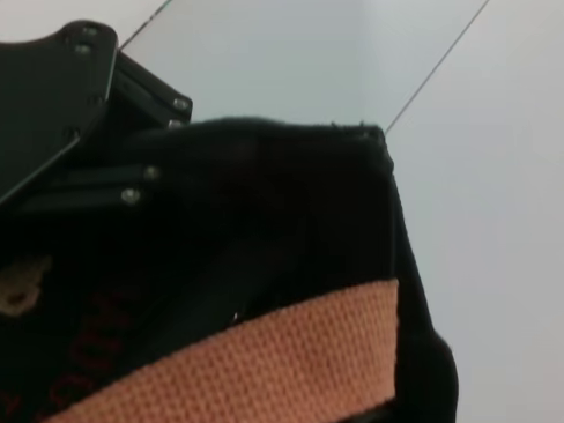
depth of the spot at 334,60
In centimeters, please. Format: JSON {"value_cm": 82.3}
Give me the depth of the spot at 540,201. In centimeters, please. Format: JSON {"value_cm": 66.7}
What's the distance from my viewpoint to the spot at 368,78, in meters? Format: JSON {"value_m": 0.798}
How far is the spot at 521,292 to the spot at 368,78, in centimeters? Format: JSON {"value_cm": 30.7}
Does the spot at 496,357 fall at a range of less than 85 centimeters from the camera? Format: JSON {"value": true}
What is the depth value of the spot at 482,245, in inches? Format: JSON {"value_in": 25.8}
